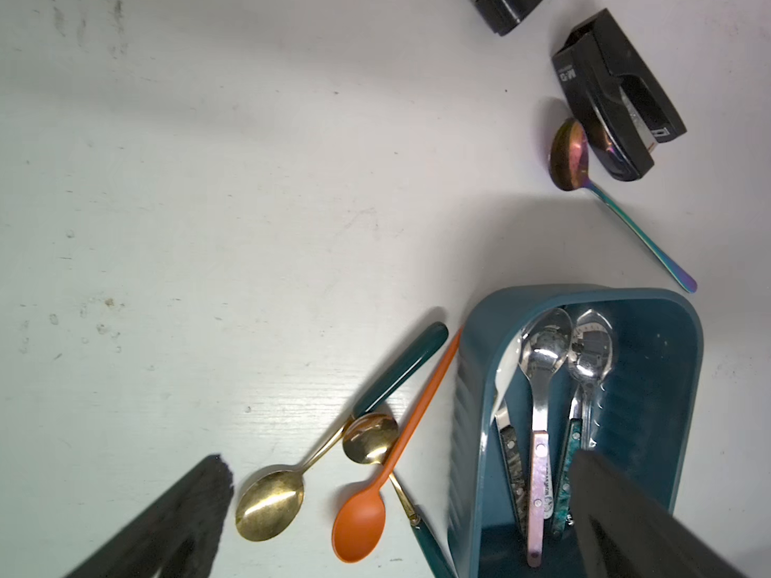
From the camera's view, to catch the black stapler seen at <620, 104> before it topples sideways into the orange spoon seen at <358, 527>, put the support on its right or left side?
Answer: left
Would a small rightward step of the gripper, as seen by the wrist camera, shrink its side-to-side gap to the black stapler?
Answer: yes
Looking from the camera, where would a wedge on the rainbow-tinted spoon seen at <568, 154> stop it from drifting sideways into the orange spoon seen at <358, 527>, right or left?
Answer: left
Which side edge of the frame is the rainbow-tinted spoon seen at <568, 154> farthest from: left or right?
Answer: left
